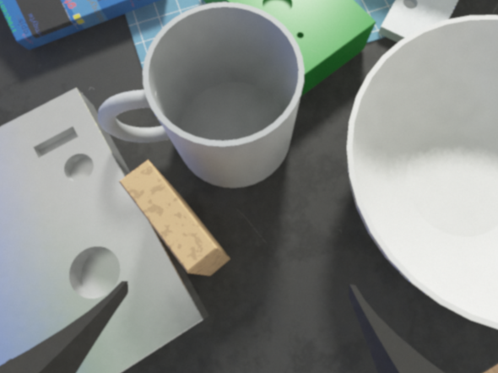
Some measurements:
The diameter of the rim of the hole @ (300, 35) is 5 mm.
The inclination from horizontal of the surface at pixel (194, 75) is 90 deg.
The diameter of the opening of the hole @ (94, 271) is 31 mm.
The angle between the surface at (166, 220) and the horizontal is 0 deg.
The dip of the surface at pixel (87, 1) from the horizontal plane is 18 deg.
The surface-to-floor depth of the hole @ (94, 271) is 17 mm.
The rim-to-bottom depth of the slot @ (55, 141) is 7 mm.
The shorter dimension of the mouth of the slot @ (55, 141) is 9 mm.
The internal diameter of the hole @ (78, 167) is 19 mm.
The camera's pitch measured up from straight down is 14 deg.
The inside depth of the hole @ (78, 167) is 10 mm.
